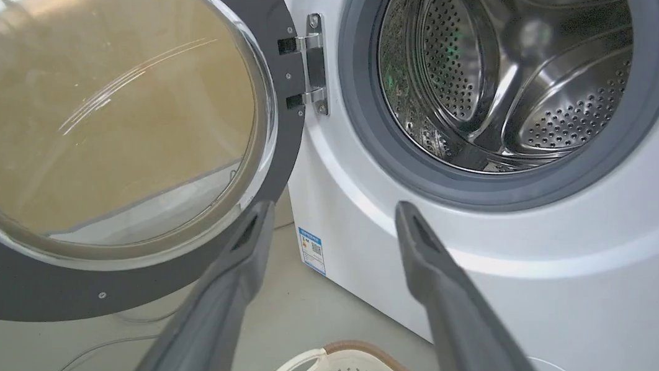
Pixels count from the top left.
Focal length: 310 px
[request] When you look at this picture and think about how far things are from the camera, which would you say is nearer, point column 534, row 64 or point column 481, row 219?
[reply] Point column 481, row 219.
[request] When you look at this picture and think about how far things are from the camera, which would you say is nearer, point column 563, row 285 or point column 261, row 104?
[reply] Point column 563, row 285.
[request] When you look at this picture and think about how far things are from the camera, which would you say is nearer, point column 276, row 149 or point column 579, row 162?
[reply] Point column 579, row 162.
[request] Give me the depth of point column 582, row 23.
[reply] 20.0 inches.
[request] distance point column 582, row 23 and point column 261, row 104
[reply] 21.9 inches.
